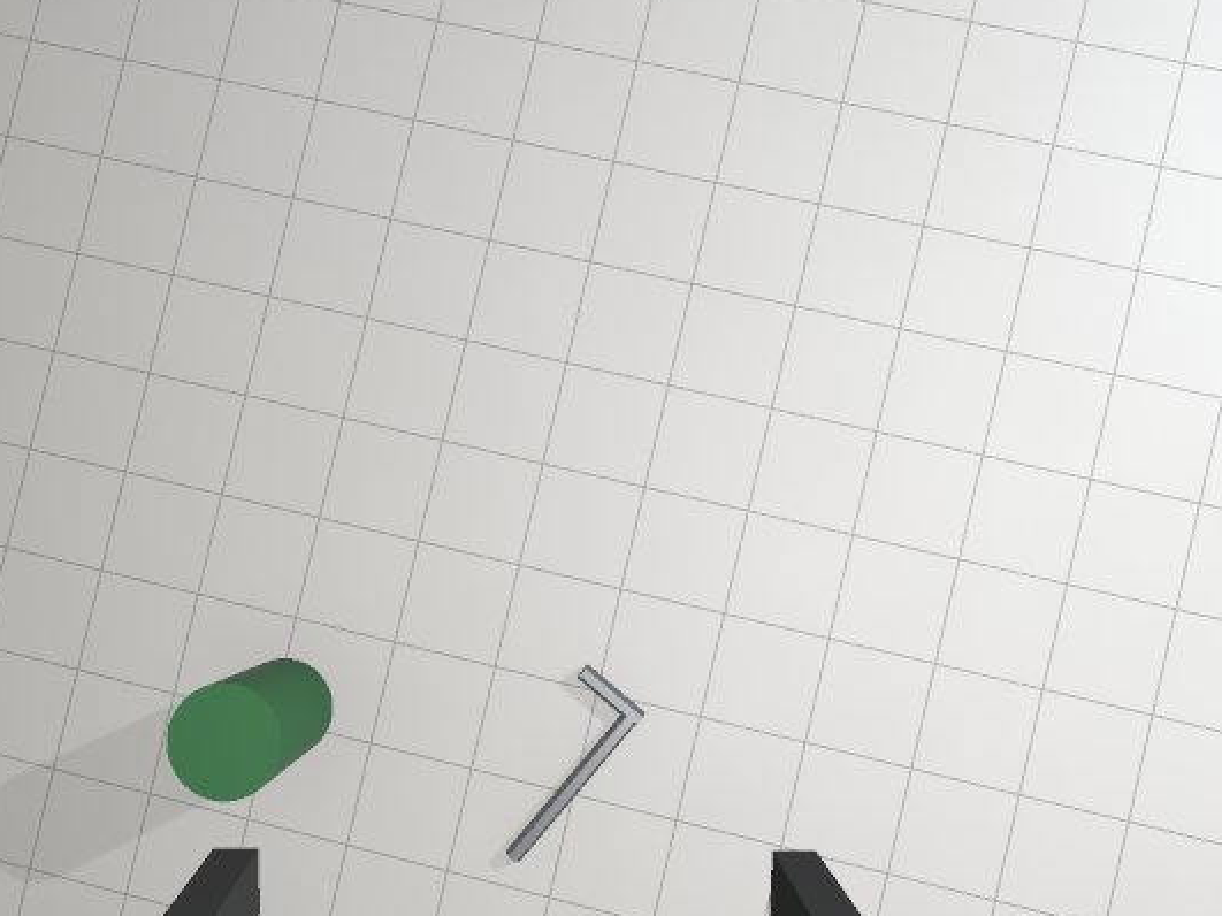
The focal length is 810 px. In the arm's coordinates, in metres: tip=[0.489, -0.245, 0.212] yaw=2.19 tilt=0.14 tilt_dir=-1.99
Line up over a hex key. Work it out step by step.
Hex key: at (585, 767)
Spot straight below the gripper: (553, 687)
Gap right in the image ≈ 0.014 m
Gap up in the image ≈ -0.030 m
Image right, in the arm's axes = (cos(yaw), sin(yaw)) = (cos(2.19), sin(2.19)) = (-0.580, 0.814)
Image up, in the arm's axes = (-sin(yaw), cos(yaw)) = (-0.814, -0.580)
Move = gap right * image right + gap up * image up = 0.014 * (-0.580, 0.814) + (-0.030) * (-0.814, -0.580) = (0.016, 0.029) m
Goal = tip + move = (0.489, -0.245) + (0.016, 0.029) = (0.505, -0.216) m
Distance to move = sqrt(0.016^2 + 0.029^2) = 0.033 m
Lined up to begin with (within 0.02 m)? 0.033 >= 0.02, so no
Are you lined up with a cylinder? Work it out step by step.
Cylinder: at (247, 728)
Spot straight below the gripper: (553, 687)
Gap right in the image ≈ -0.101 m
Gap up in the image ≈ -0.006 m
Image right, in the arm's axes = (cos(yaw), sin(yaw)) = (cos(2.19), sin(2.19)) = (-0.580, 0.814)
Image up, in the arm's axes = (-sin(yaw), cos(yaw)) = (-0.814, -0.580)
Move = gap right * image right + gap up * image up = -0.101 * (-0.580, 0.814) + (-0.006) * (-0.814, -0.580) = (0.063, -0.079) m
Goal = tip + move = (0.489, -0.245) + (0.063, -0.079) = (0.552, -0.324) m
Distance to move = sqrt(0.063^2 + (-0.079)^2) = 0.101 m
Lined up (within 0.02 m)? 0.101 >= 0.02, so no
